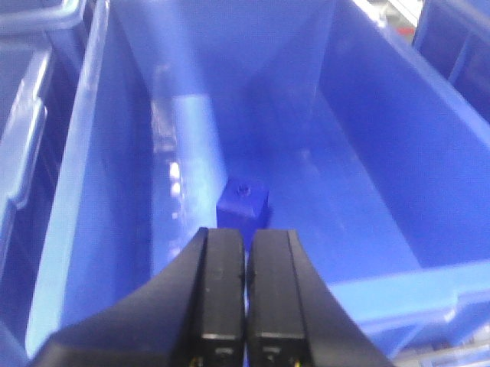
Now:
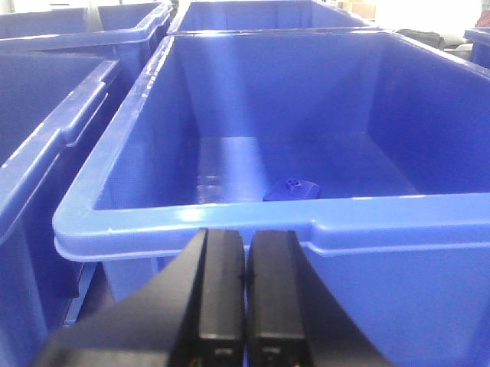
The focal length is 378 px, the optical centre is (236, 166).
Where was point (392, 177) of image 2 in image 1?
[338, 143]
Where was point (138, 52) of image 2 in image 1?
[72, 34]
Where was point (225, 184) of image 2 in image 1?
[181, 162]
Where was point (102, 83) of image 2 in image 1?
[39, 101]
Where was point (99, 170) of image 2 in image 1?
[57, 266]
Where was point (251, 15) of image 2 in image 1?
out of view
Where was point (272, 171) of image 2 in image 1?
[226, 142]
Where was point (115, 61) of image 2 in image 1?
[48, 52]
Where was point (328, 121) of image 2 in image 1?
[280, 77]
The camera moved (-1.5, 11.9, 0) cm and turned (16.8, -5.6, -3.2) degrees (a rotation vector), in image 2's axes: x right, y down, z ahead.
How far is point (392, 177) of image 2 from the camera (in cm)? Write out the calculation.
Same point in image 1: (338, 143)
Lens distortion: small
Without the rotation = (338, 143) rotated by (-16.8, 5.6, 3.2) degrees = (381, 264)
Disparity in y = 264 - 177 = 87 px
Pixels from centre = 264 - 166 = 98 px
Depth = (focal length · move down - pixels from centre · move ahead) / disparity = (378 · 11.9 - 98 · 0) / 87 = (4498.2 - 0) / 87 = 4498.2 / 87 = 51.7 cm
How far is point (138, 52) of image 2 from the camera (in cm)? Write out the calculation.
Same point in image 1: (72, 34)
Lens distortion: small
Without the rotation = (72, 34) rotated by (-16.8, 5.6, 3.2) degrees = (126, 145)
Disparity in y = 145 - 52 = 93 px
Pixels from centre = 145 - 166 = -21 px
Depth = (focal length · move down - pixels from centre · move ahead) / disparity = (378 · 11.9 - (-21) · 0) / 93 = (4498.2 - 0) / 93 = 4498.2 / 93 = 48.4 cm
